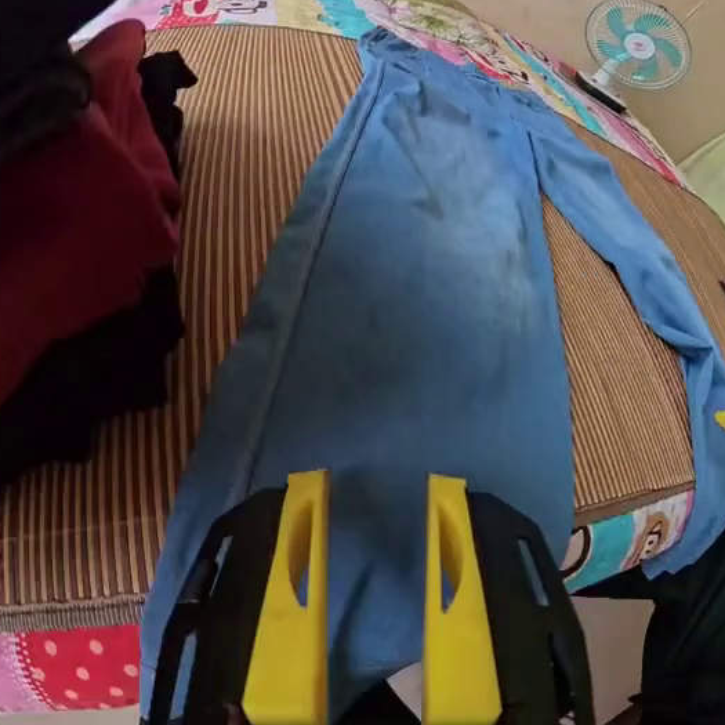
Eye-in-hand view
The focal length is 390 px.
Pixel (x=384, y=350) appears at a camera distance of 25 centimeters.
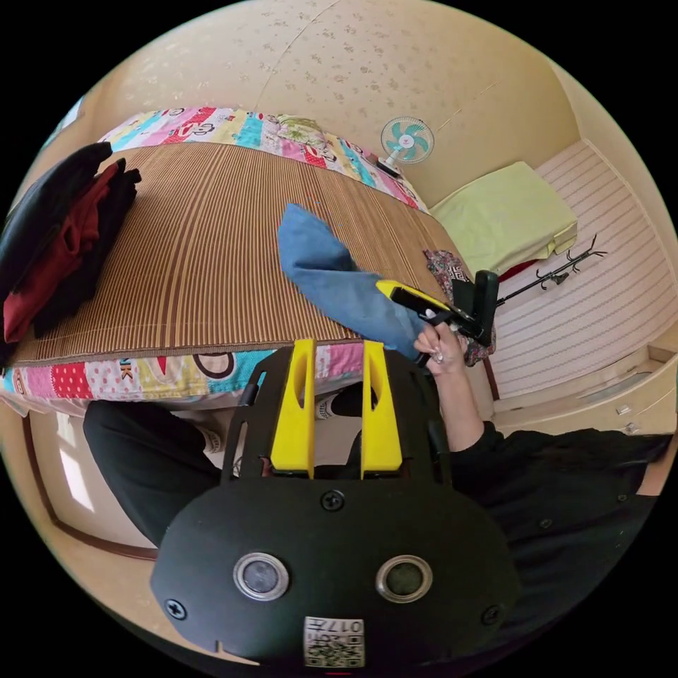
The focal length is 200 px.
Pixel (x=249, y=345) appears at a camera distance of 31 centimeters.
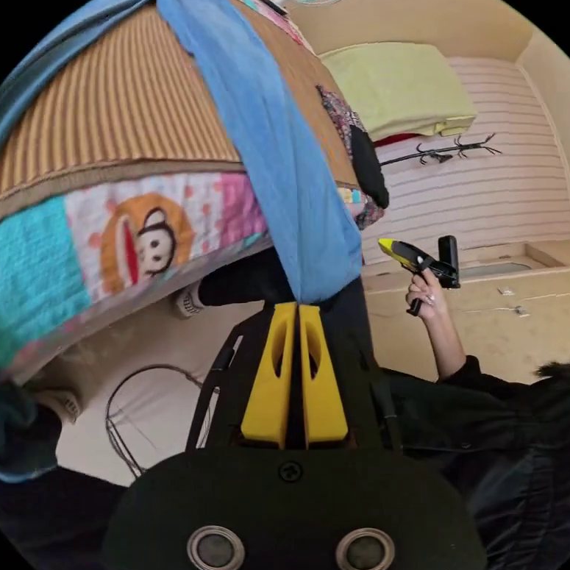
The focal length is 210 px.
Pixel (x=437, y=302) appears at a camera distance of 34 centimeters.
